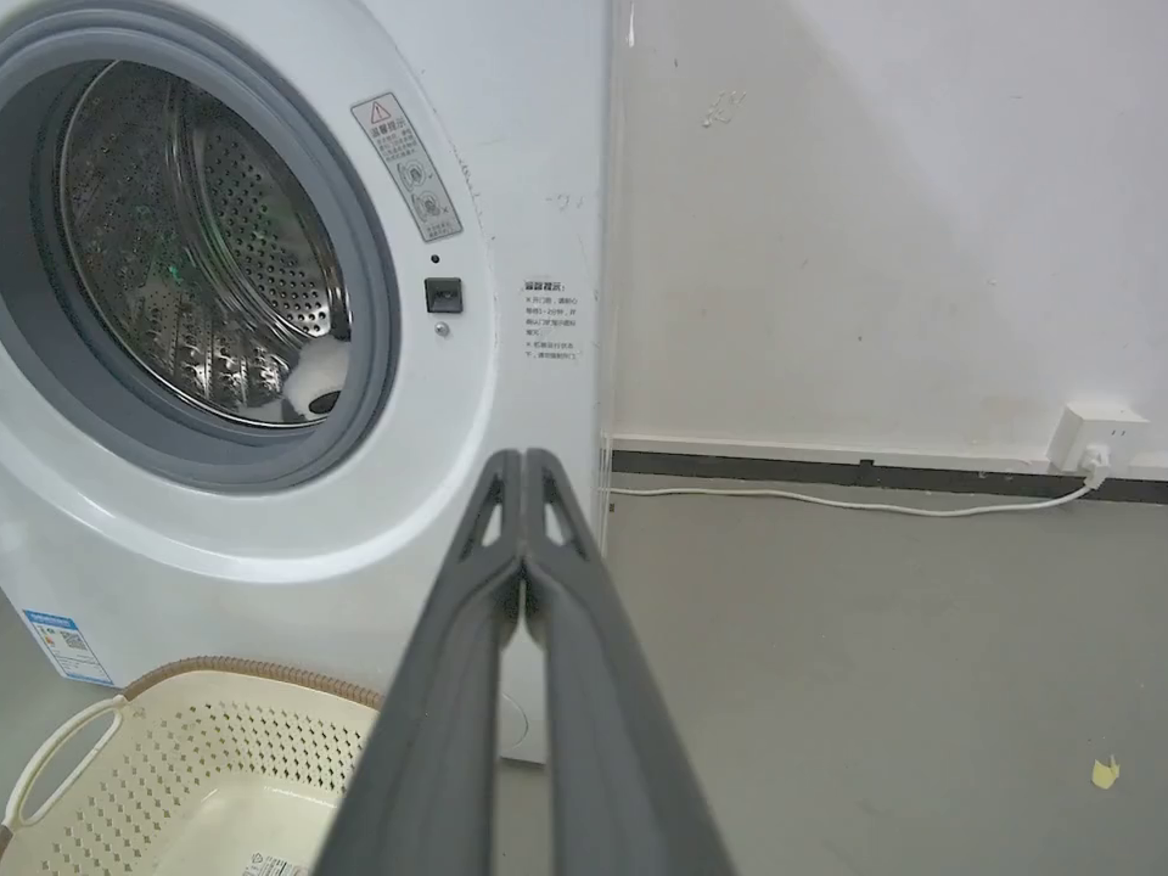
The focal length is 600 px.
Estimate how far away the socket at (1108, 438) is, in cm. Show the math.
Actual size ≈ 13.0 cm
Opposite edges: (1054, 434), (1141, 442)
Size in pixels = √((1141 - 1054)² + (442 - 434)²) = 87 px
Distance = focal length × actual size / size in pixels = 600 × 13.0 / 87 = 89.7 cm
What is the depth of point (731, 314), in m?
0.865
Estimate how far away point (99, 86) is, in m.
0.452
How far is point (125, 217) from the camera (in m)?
0.568
